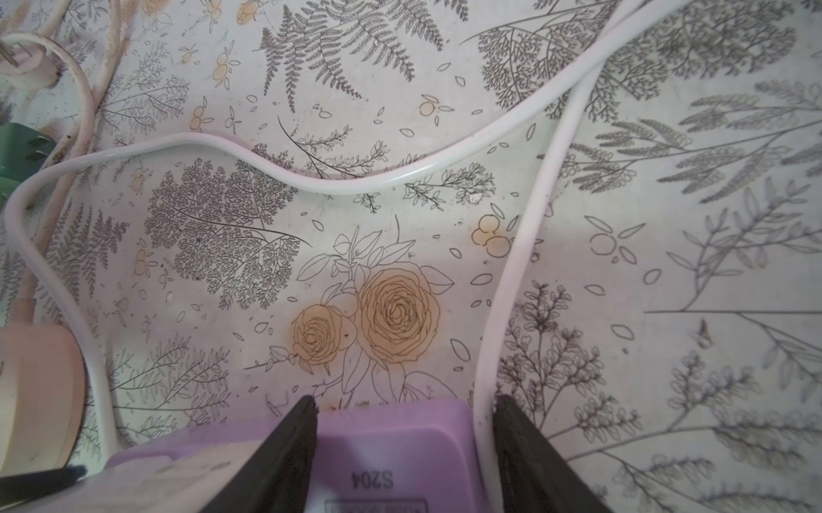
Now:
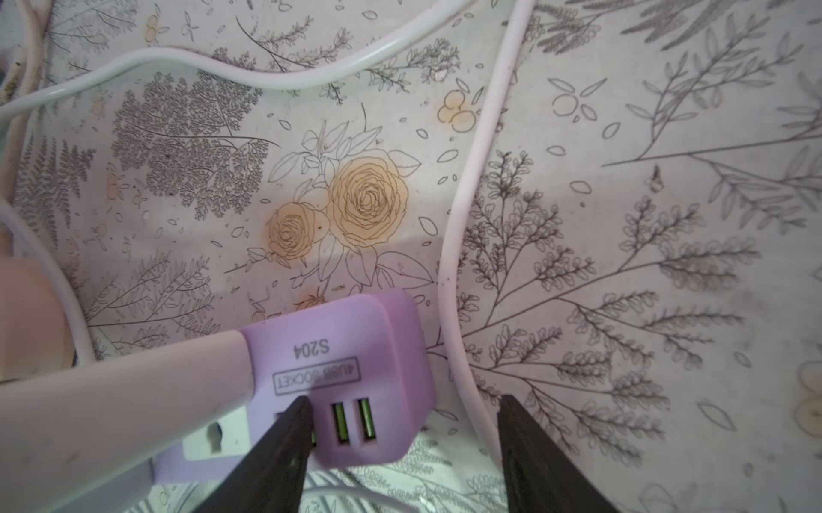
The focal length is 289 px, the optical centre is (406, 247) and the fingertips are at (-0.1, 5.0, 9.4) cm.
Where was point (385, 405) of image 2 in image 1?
out of view
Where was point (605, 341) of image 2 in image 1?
[657, 510]
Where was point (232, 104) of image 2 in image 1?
[267, 198]
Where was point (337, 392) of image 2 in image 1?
out of view
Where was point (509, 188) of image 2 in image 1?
[546, 322]
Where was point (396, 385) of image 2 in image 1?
out of view
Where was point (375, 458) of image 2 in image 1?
out of view
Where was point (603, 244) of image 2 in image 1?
[649, 397]
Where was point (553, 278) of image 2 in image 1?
[596, 428]
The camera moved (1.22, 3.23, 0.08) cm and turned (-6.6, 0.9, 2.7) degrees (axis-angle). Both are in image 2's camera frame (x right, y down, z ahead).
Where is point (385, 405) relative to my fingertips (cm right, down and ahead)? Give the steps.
Match in image 1: out of view, so can't triangulate
Depth by eye ≈ 8.2 cm
Right of the camera ≈ -0.6 cm
Down from the camera ≈ 4.2 cm
Offset = (right, down, depth) - fingertips = (-0.6, 4.2, 8.2) - (-0.1, 5.0, 9.4) = (-0.5, -0.8, -1.2) cm
Between the fingers? maybe
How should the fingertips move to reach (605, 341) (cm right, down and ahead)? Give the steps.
Match in image 1: (657, 510)
Lens distortion: small
Without the rotation = (657, 510) rotated by (6.6, -0.9, -2.7) degrees = (638, 442)
Shift in y = 442 - 341 = 101 px
Pixels from centre = 442 - 247 = 195 px
Depth = (focal length × move down - pixels from centre × move ahead) / shift = (289 × 3.23 - 195 × 0.08) / 101 = (933.47 - 15.6) / 101 = 917.87 / 101 = 9.1 cm
Right of the camera ≈ 6.3 cm
Down from the camera ≈ 2.8 cm
Offset = (right, down, depth) - fingertips = (6.3, 2.8, 9.1) - (-0.1, 5.0, 9.4) = (6.4, -2.2, -0.3) cm
Between the fingers? no
